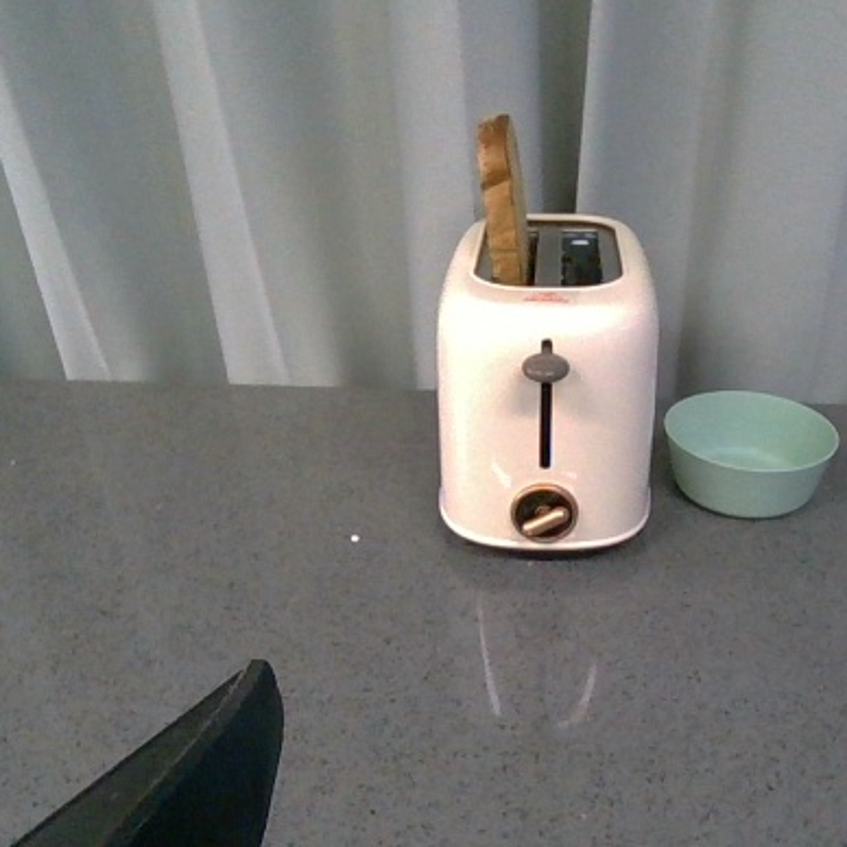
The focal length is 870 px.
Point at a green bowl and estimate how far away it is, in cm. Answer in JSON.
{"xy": [752, 450], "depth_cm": 66.2}
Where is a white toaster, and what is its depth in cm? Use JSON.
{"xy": [549, 396], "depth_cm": 46.9}
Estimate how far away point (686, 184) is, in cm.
66.6
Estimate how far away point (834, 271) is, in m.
0.69
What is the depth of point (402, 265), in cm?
71.6
